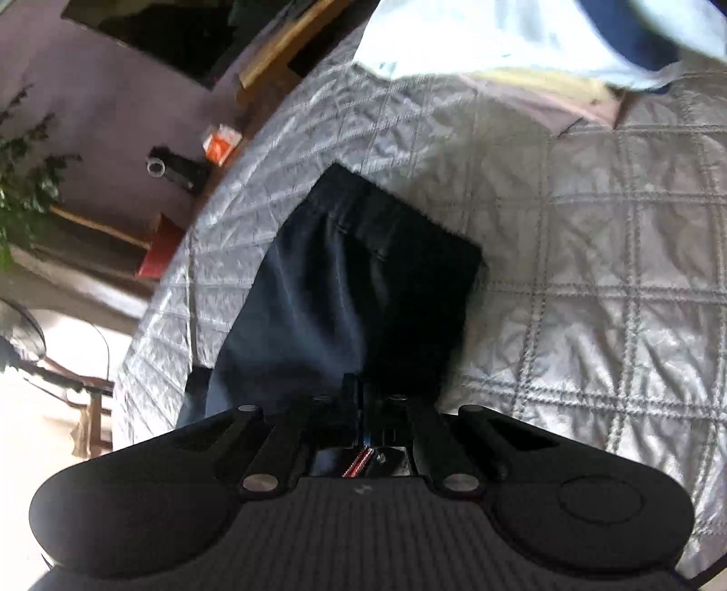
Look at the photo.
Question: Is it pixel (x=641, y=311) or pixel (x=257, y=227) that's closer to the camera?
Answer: pixel (x=641, y=311)

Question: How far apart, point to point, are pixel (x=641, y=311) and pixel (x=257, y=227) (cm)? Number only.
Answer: 35.7

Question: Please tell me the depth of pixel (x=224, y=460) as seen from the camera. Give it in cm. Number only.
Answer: 6.3

